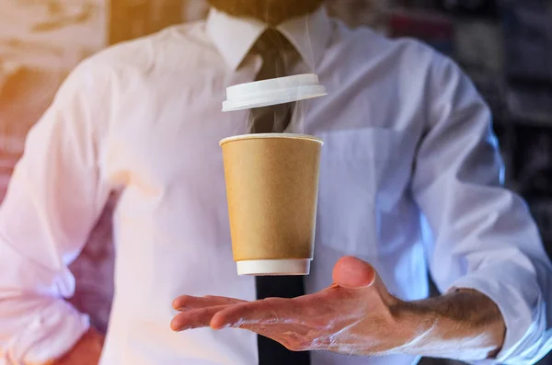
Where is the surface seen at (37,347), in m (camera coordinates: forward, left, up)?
(0.69, 0.29, -0.20)

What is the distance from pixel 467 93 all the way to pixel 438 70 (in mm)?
58

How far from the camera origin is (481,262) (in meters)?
0.77

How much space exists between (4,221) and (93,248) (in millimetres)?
112

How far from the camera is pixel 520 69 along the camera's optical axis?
3.93 ft

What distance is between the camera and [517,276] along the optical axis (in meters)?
0.73

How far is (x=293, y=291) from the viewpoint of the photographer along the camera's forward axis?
0.70m

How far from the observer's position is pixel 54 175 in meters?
0.72

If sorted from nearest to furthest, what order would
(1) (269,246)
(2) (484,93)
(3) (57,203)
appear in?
(1) (269,246), (3) (57,203), (2) (484,93)

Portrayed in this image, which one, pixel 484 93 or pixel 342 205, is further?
pixel 484 93

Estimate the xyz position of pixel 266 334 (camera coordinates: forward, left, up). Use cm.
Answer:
(51, 1, -14)

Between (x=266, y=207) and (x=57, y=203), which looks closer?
(x=266, y=207)

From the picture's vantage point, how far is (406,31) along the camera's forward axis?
1063mm

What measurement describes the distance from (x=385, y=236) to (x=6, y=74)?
54 cm

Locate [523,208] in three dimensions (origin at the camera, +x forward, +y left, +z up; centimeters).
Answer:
(80, -35, -4)

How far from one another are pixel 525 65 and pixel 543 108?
0.33 ft

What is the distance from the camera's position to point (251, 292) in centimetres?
70

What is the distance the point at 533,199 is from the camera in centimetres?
116

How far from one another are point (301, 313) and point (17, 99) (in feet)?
1.55

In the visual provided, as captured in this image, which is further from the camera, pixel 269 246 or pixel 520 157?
pixel 520 157

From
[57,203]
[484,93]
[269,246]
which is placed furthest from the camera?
[484,93]

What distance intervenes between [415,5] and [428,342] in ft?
2.26

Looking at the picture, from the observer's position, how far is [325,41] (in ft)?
2.80
